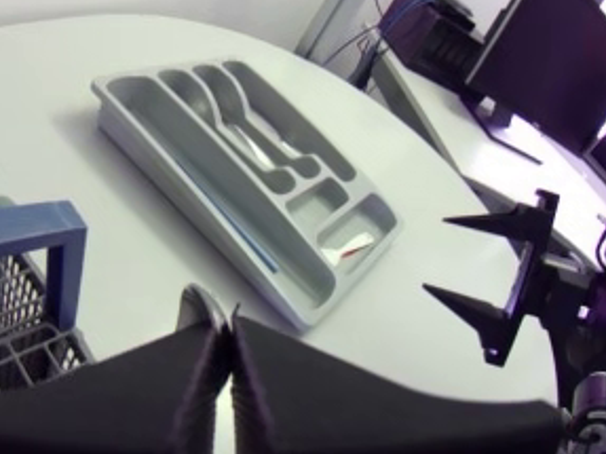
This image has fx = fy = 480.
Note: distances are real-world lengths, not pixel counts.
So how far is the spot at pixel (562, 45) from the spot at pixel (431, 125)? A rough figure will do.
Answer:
The spot at pixel (431, 125) lies at a distance from the spot at pixel (562, 45) of about 526 mm.
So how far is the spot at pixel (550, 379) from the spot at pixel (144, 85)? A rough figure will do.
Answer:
The spot at pixel (144, 85) lies at a distance from the spot at pixel (550, 379) of about 739 mm.
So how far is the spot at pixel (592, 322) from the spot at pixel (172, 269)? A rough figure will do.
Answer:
The spot at pixel (172, 269) lies at a distance from the spot at pixel (592, 322) of about 392 mm.
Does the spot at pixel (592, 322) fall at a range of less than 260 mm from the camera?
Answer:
no
